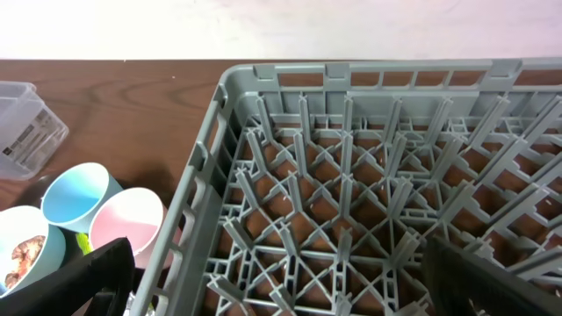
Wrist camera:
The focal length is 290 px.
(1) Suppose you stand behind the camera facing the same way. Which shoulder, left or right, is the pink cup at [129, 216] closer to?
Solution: left
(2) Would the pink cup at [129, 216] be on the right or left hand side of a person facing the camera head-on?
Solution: right
